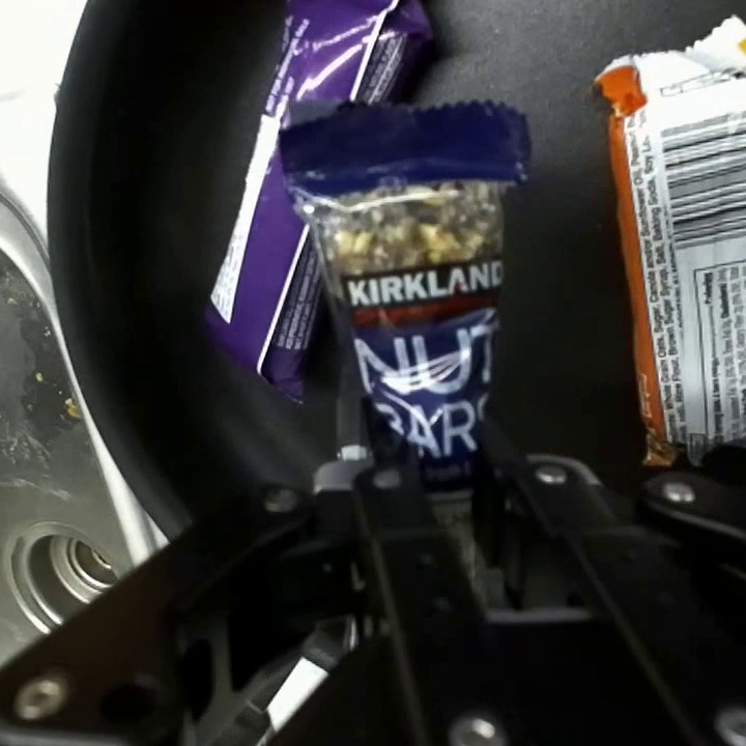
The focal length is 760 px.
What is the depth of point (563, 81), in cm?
21.8
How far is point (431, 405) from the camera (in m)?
0.141
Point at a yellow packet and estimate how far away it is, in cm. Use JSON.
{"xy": [704, 143], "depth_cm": 18.7}
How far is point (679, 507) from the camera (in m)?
0.119
